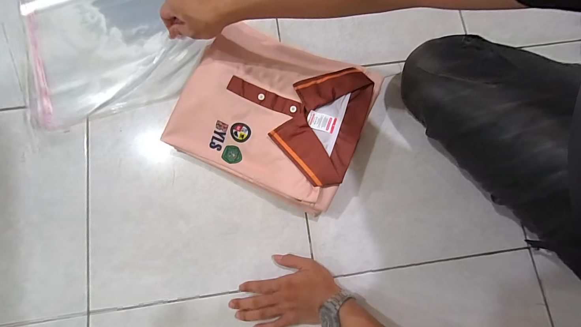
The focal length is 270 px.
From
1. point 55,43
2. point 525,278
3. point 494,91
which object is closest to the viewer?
point 494,91

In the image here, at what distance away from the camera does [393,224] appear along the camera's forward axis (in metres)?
0.505

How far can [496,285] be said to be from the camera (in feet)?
1.623

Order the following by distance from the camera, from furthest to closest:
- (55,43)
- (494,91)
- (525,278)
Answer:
(55,43), (525,278), (494,91)

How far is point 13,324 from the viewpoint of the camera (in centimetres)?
47.0

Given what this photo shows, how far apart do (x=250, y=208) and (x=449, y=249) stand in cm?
37.3

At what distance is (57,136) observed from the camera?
21.19 inches

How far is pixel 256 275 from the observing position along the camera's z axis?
487 mm

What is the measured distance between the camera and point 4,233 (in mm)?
493

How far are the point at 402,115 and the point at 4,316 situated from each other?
2.634ft

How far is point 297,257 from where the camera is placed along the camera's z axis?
48.2 centimetres

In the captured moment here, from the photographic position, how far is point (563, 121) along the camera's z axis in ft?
1.359

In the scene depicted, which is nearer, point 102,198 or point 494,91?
point 494,91

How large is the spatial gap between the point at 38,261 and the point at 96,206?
0.138 metres

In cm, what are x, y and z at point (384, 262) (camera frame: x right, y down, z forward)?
(16.9, 17.8, 49.4)

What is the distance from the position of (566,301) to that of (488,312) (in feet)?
0.502

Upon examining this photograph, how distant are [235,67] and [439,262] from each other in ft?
1.683

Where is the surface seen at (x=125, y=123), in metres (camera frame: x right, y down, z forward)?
(-0.322, -0.077, 0.535)

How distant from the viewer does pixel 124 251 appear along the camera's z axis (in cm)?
48.7

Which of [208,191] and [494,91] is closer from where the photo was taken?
[494,91]

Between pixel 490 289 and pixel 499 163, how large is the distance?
0.770 feet

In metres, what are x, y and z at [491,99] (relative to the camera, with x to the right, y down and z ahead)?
(0.307, -0.098, 0.421)
